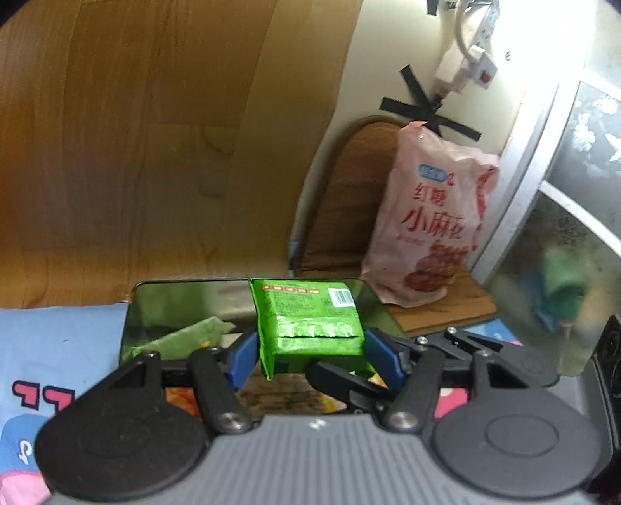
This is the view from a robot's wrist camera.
> Quick one: depth of the green snack packet at (311,319)? (Unit: centimeters)
15.8 centimeters
> Tell which is farther away: the brown mat at (342,202) or the spot at (99,285).
the brown mat at (342,202)
> Along the viewing direction, how far away is the spot at (410,227)? (Unit: centimeters)
31.1 centimeters
> Which has more distance from the camera: the spot at (289,262) or the spot at (247,300)?
the spot at (289,262)
> The spot at (290,74) is how far from the camera? (Unit: centimeters)
22.0 centimeters
> What's the depth of the spot at (313,162) in this frame? (Unit: centimeters)
31.4 centimeters
